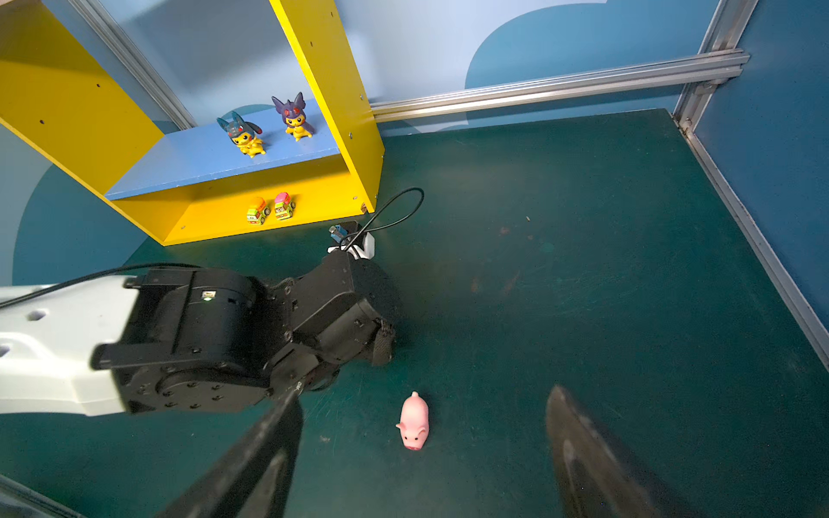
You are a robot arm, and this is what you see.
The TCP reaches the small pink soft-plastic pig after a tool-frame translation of 4 millimetres to the left, 218 millimetres down and 137 millimetres forward.
